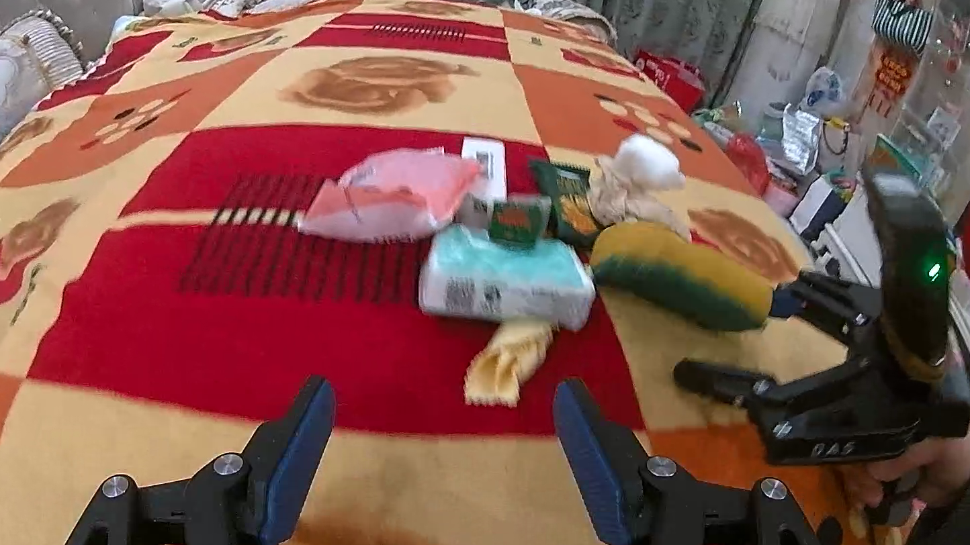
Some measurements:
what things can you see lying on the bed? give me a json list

["pink plastic package", "white and teal packet", "dark green packets", "small yellow twisted wrapper", "yellow and green rounded object", "white and beige bundle"]

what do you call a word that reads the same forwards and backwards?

a word like that is called a palindrome.

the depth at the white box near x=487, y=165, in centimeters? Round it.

25 centimetres.

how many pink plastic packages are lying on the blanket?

there is one pink package on the blanket.

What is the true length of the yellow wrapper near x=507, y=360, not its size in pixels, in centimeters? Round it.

5 centimetres.

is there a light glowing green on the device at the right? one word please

yes

